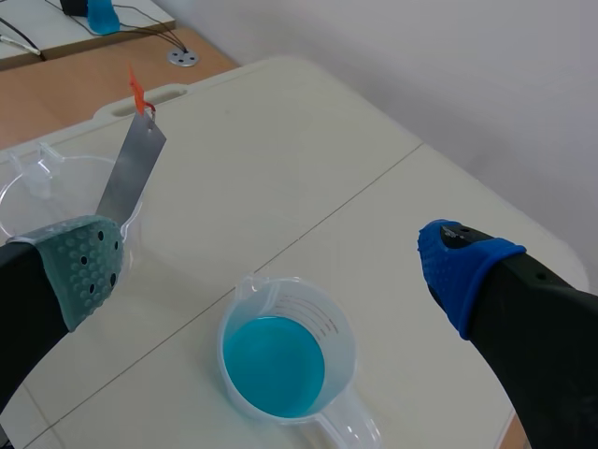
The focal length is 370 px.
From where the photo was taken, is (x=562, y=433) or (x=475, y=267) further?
(x=475, y=267)

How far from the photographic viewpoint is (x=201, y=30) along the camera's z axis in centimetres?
95.4

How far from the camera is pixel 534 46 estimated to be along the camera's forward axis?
1.634 ft

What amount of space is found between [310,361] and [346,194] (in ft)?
0.685

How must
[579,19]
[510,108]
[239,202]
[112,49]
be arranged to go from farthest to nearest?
[112,49], [510,108], [579,19], [239,202]

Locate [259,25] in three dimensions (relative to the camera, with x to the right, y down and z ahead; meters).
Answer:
(-0.102, -0.441, 0.814)

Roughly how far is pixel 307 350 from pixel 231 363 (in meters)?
0.061

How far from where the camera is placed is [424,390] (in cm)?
31.9

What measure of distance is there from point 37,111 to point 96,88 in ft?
0.405

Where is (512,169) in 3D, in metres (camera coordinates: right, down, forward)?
(0.344, -0.088, 0.601)

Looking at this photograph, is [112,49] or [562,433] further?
[112,49]

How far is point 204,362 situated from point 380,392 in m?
0.150

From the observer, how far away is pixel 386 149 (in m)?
0.499

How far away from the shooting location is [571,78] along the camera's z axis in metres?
0.490

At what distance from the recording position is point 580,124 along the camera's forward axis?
50.7 cm

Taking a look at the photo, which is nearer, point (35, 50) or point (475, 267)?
point (475, 267)

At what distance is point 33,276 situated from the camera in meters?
0.079

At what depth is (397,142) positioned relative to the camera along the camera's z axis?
0.512 metres

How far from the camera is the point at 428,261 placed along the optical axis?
4.25 inches

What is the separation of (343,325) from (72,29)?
0.971 metres

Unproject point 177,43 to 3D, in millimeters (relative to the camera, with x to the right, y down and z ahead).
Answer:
(-323, -452, 915)

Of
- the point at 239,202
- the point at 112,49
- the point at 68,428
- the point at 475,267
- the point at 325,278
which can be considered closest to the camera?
the point at 475,267
